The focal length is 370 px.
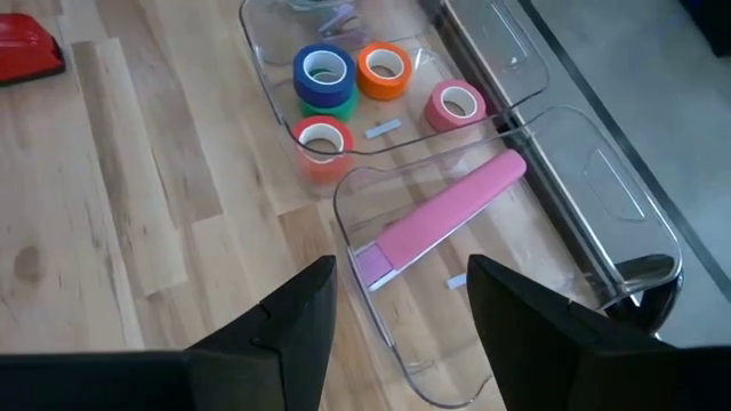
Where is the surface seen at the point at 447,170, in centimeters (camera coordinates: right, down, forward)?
(8.4, -3.9, 40.8)

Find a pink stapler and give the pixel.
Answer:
(440, 223)

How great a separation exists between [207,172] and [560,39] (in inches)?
78.07

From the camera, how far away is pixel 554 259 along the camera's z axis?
1.281 ft

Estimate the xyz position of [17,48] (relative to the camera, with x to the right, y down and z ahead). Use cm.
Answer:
(-31.2, -13.9, 32.7)

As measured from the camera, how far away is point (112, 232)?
1.046ft

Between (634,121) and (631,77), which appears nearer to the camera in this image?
(634,121)

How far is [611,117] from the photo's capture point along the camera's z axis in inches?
65.62

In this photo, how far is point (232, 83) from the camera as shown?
1.303 feet

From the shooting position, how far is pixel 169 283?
0.313 m

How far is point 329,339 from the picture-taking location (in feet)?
0.315

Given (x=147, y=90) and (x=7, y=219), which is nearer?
(x=7, y=219)

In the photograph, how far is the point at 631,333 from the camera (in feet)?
0.206

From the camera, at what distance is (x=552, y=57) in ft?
5.744

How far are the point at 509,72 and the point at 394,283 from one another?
0.881 ft

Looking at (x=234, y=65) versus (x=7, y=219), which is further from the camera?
(x=234, y=65)

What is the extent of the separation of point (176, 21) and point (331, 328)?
0.448 meters

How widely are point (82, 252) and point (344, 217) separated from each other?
0.736 feet

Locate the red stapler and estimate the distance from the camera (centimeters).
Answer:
(23,47), 32.9 centimeters
